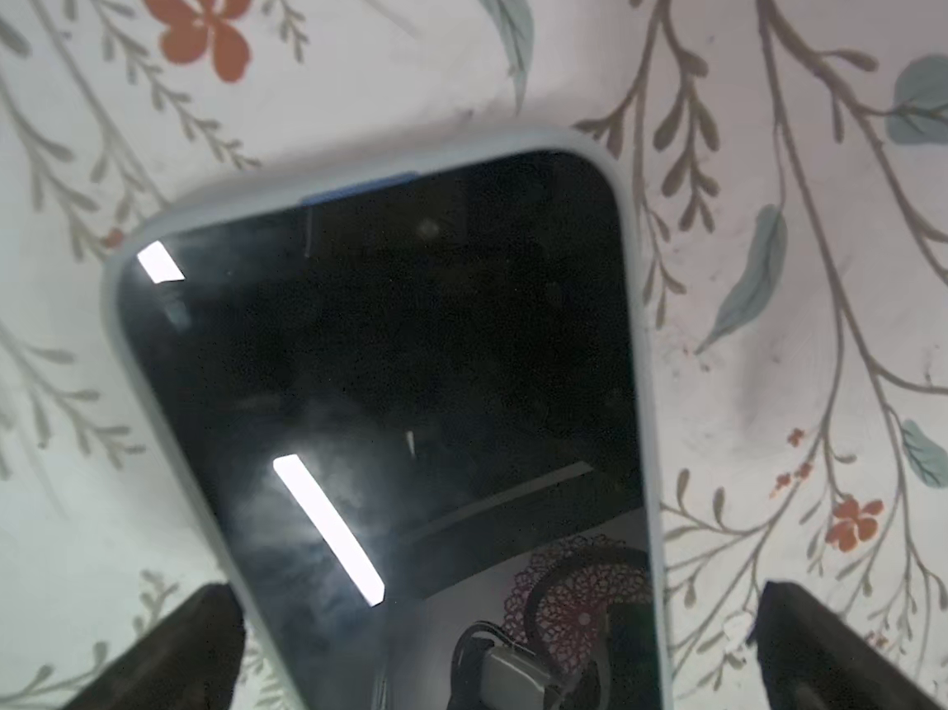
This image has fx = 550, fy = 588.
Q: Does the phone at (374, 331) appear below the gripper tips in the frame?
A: No
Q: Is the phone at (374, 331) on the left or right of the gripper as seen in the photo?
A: Left
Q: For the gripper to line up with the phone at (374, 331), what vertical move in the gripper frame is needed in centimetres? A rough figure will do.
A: Up 4 centimetres
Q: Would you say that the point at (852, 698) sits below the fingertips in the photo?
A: Yes
